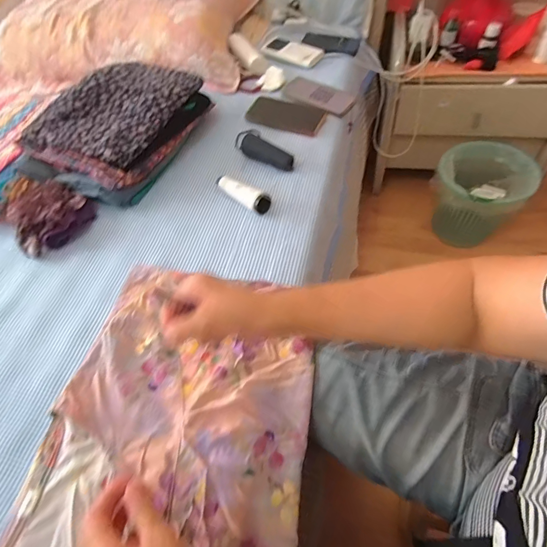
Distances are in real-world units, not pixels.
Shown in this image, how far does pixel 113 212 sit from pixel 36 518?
43.9 centimetres

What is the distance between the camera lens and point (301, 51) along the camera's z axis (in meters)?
0.82

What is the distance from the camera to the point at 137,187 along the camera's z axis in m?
0.61

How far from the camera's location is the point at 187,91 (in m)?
0.66

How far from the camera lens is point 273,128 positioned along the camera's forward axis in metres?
0.70

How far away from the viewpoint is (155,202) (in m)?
0.61

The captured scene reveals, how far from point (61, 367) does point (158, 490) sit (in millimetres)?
218

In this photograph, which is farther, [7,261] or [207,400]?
[7,261]

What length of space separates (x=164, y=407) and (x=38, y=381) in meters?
0.18

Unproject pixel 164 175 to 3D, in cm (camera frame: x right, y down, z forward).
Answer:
(-20.5, -18.5, 64.1)

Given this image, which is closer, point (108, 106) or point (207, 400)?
point (207, 400)

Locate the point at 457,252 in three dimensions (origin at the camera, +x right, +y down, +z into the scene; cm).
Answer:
(59.4, -6.8, 109.7)

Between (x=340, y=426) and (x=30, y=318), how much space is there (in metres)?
0.47

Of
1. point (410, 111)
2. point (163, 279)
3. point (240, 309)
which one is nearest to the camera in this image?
point (240, 309)

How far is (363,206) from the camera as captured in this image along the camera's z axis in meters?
1.25

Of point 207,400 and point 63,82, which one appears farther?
point 63,82

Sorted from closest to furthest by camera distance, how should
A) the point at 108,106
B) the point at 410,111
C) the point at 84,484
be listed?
the point at 84,484 → the point at 108,106 → the point at 410,111

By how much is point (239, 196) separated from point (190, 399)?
0.34 m

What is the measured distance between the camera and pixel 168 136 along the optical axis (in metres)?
0.64

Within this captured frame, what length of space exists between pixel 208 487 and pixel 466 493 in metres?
0.30

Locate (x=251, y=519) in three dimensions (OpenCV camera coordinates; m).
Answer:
(-0.023, 0.253, 0.350)

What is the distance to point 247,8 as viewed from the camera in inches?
36.07

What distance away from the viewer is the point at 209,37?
760mm
